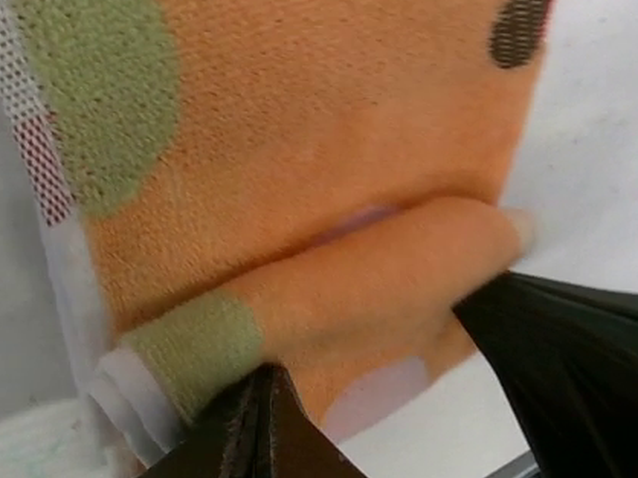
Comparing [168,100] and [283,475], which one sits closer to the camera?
[283,475]

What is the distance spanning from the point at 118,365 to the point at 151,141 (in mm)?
44

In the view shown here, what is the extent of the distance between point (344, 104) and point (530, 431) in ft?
0.358

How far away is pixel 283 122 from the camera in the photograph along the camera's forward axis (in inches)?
4.93

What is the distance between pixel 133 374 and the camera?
11.4 cm

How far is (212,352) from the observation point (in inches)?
4.76

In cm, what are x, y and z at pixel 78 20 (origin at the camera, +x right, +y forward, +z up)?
(-3.8, 9.4, 3.4)

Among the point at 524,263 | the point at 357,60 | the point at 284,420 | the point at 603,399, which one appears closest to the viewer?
the point at 284,420

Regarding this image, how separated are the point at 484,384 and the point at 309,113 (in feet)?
0.626

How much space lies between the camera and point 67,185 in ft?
0.346

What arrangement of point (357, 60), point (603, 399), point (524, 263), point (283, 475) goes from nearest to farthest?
point (283, 475) → point (357, 60) → point (603, 399) → point (524, 263)

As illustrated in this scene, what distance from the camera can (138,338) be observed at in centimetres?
11.8

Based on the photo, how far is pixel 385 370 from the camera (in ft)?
0.581

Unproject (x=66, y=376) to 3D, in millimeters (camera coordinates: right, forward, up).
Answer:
(-61, 138, -33)

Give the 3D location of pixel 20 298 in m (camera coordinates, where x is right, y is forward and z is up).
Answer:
(-0.063, 0.123, -0.013)

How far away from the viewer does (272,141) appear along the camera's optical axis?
12.6cm

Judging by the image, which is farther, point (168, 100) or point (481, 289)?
point (481, 289)

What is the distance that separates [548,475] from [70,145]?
15.1 centimetres

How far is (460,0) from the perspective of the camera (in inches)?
5.34

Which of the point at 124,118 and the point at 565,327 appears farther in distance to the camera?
the point at 565,327

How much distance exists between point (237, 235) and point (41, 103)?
1.93 inches

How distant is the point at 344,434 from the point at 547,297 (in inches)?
2.81

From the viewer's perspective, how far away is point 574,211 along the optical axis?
245 mm
